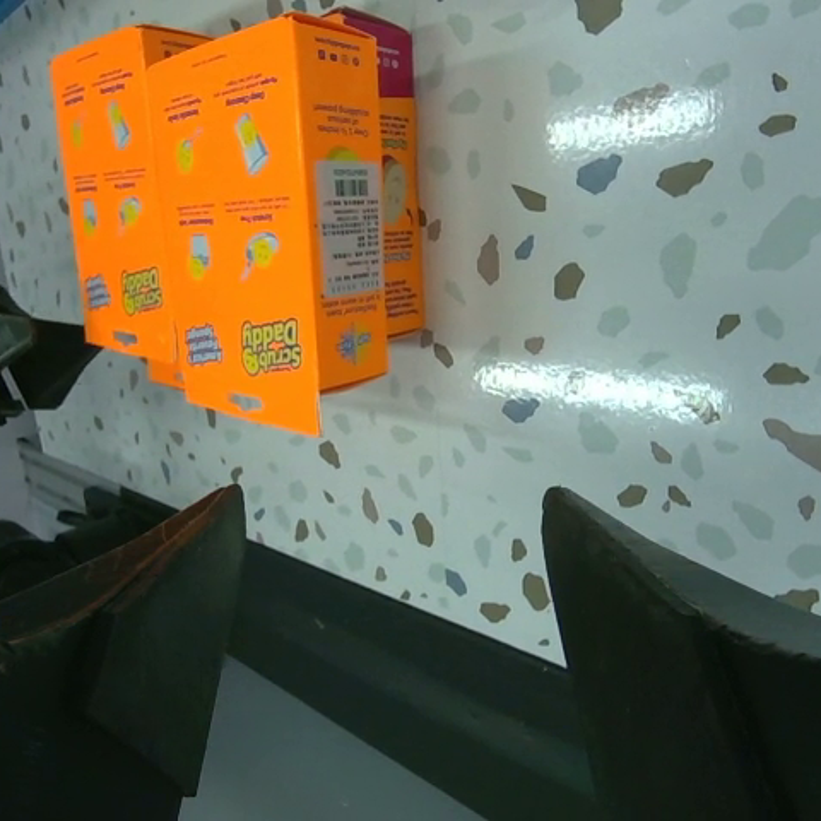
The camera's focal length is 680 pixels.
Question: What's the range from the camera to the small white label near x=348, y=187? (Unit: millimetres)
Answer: roughly 253 millimetres

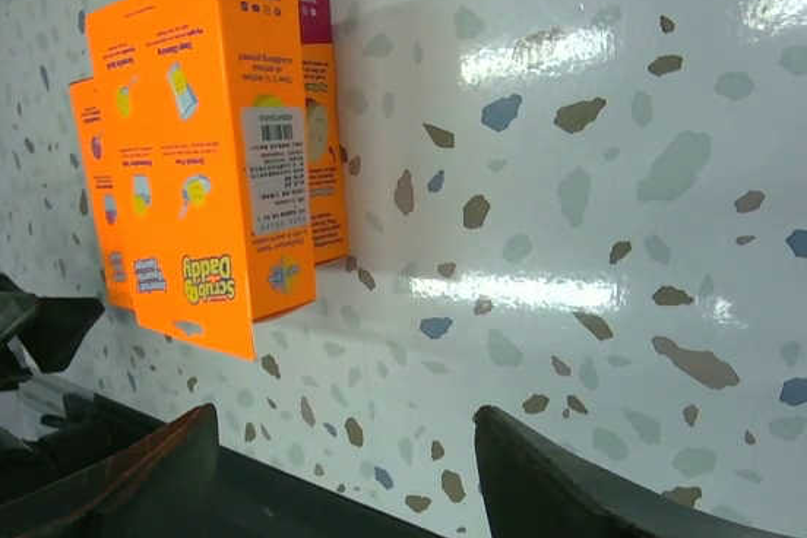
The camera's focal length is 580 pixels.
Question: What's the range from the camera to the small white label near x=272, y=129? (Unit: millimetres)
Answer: roughly 231 millimetres

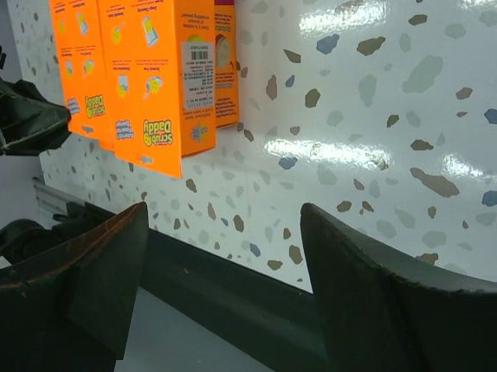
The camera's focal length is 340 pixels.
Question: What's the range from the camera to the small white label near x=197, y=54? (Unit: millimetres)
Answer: roughly 254 millimetres

